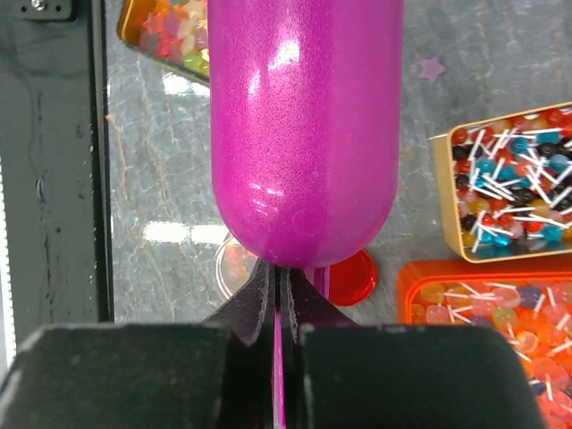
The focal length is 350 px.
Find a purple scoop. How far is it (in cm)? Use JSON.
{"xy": [307, 71], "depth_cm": 8.1}
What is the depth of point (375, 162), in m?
0.091
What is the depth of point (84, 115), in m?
0.378
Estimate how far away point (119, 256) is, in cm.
39.6
